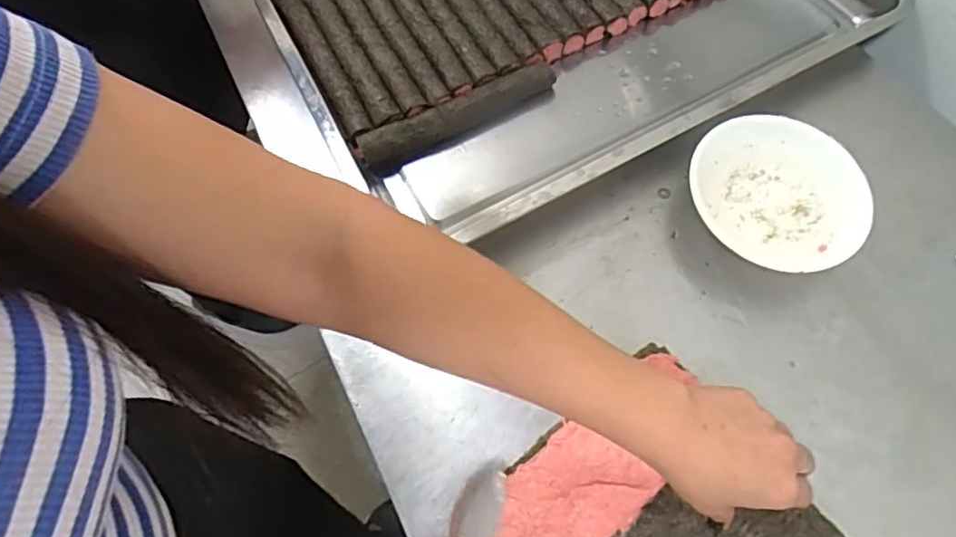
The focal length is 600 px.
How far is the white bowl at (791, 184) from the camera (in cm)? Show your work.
Opposite edges: (691, 193), (872, 193)
Physical span ≈ 15.7 cm
Span in the image = 872 - 691 = 181 px
Distance from the camera = focal length * physical span / span in the image = 600 * 15.7 / 181 = 52.0 cm
